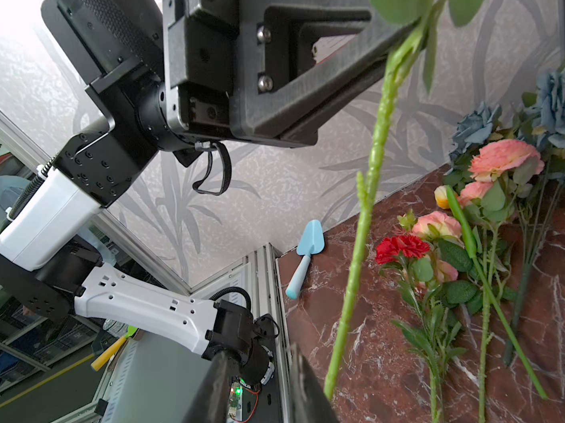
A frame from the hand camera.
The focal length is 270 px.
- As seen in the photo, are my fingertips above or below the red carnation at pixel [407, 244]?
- In the photo, the fingertips are below the red carnation at pixel [407, 244].
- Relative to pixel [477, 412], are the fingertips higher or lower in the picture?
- The fingertips are higher in the picture.
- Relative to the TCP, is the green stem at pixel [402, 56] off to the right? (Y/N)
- Y
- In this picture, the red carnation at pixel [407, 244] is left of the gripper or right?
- Going by the photo, right.
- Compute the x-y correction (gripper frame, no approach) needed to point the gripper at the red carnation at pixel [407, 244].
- It's 0.215 metres right and 0.123 metres down in the gripper's frame.
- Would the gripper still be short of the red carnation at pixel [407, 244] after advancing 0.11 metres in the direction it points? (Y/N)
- Y
